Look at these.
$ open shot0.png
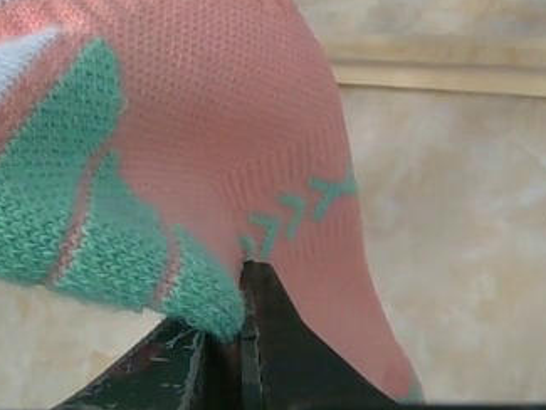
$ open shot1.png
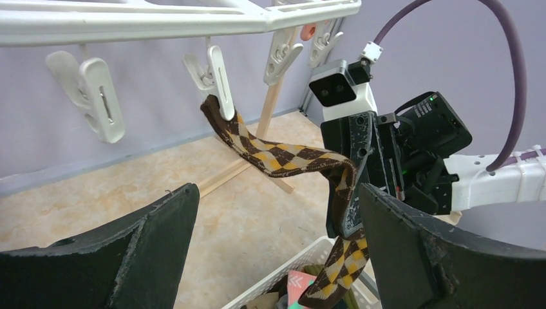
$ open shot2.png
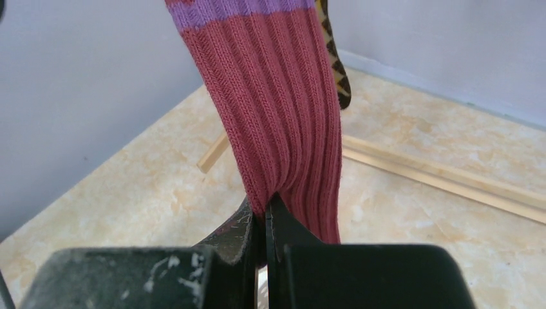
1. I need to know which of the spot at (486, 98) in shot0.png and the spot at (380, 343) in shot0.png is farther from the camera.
That would be the spot at (486, 98) in shot0.png.
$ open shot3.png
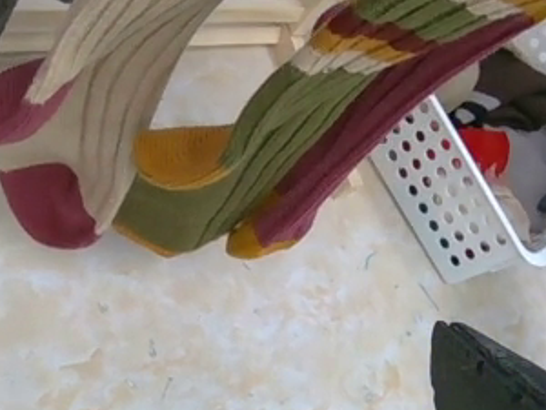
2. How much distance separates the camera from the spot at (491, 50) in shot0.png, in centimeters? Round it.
Depth: 43 centimeters.
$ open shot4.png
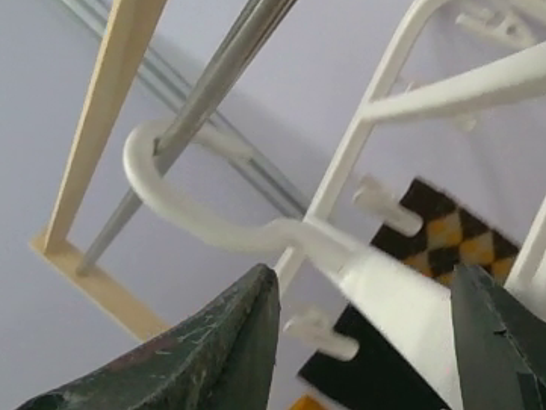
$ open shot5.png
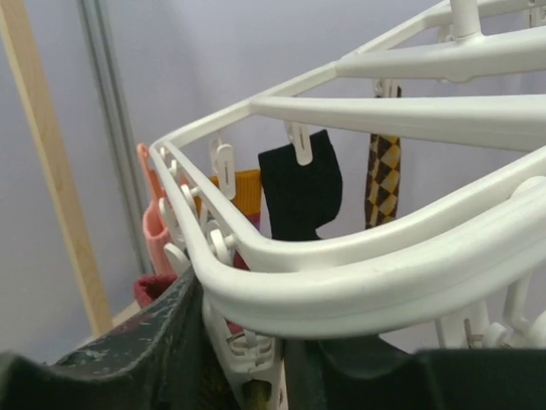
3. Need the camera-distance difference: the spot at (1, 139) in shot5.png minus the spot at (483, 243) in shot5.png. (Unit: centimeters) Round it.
The gap is 50 centimeters.
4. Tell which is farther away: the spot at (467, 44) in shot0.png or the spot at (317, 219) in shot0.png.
That's the spot at (467, 44) in shot0.png.
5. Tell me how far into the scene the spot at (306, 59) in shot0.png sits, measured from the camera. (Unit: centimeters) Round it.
Maybe 15 centimeters.
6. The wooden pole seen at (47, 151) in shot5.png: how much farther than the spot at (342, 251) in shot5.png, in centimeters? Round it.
Looks like 33 centimeters.
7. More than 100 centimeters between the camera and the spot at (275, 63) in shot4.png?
No
